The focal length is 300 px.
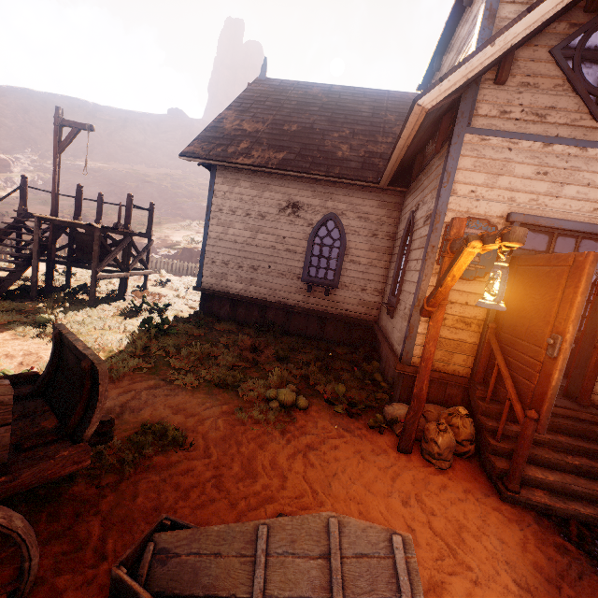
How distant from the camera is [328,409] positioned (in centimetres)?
523

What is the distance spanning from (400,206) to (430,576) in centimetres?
831

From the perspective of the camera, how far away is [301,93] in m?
12.6

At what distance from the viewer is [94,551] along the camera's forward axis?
234 cm

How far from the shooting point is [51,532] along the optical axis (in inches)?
95.0

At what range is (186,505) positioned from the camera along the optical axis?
9.38ft

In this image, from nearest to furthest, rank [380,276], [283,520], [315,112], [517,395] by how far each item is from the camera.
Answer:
[283,520]
[517,395]
[380,276]
[315,112]

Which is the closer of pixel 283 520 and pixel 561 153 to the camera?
pixel 283 520

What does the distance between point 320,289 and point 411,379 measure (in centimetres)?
456

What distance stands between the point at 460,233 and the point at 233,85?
95315 mm

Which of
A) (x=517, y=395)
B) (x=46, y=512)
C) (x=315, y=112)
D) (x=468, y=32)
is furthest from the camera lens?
(x=315, y=112)

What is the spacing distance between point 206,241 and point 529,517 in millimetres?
9605

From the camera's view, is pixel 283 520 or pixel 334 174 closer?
pixel 283 520

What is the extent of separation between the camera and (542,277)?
13.3 ft

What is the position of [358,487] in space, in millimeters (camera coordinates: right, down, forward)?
(691, 2193, 3482)

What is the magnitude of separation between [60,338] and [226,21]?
108 meters

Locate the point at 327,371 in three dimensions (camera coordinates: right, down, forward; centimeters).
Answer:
(67, 171, 706)

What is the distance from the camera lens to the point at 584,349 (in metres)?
4.95

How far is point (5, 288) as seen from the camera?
8.12 meters

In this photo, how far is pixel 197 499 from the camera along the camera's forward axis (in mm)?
2945

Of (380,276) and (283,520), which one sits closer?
(283,520)

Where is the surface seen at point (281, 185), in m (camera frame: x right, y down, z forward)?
(-0.54, -3.52, 9.26)

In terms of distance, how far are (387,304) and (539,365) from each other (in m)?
3.75
